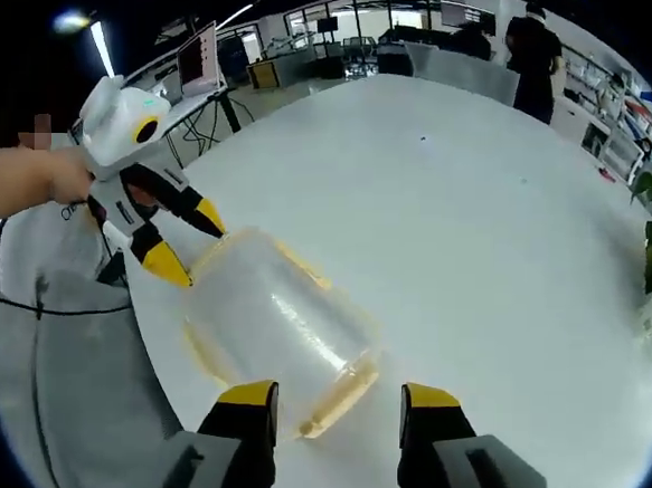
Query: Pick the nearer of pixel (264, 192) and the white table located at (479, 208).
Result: The white table located at (479, 208)
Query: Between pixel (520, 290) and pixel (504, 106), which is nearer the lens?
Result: Pixel (520, 290)
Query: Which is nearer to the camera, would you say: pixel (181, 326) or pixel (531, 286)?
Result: Pixel (531, 286)
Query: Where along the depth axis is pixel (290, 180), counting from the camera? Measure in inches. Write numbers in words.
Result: Fifteen inches
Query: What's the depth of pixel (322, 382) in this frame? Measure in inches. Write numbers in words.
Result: Seven inches
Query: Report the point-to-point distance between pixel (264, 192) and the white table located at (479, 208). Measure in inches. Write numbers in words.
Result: Thirteen inches
